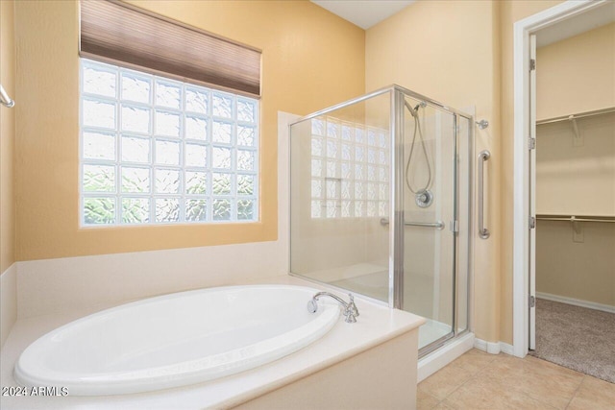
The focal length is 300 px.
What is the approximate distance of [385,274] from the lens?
70.1 inches

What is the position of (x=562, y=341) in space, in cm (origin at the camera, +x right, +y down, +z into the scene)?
(195, 104, 227)

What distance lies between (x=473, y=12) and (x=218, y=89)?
1.98 metres

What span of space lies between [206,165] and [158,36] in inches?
33.2

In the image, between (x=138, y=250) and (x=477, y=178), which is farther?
(x=477, y=178)

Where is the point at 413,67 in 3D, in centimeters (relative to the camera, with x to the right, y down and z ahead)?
(95, -123, 265)

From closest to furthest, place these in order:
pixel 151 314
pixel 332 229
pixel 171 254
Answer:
pixel 151 314 < pixel 171 254 < pixel 332 229

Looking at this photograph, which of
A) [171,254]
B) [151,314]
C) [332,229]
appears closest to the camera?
[151,314]

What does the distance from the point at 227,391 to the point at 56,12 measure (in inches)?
79.4

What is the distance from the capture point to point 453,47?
7.75 feet

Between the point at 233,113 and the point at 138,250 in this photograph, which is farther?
the point at 233,113

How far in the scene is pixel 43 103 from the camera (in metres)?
1.53

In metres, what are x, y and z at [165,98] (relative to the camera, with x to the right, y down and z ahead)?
(-0.94, -0.70, 1.96)

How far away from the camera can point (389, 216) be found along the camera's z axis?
5.73ft

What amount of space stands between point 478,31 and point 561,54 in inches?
67.1

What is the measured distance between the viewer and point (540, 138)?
10.9ft

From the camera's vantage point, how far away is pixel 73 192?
1.60 m

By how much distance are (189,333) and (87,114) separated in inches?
54.6

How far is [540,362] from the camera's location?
1.98 metres

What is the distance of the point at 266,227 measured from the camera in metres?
2.35

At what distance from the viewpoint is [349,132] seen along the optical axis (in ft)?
6.83

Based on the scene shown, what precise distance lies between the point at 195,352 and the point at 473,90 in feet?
8.45

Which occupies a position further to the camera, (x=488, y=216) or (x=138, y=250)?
(x=488, y=216)
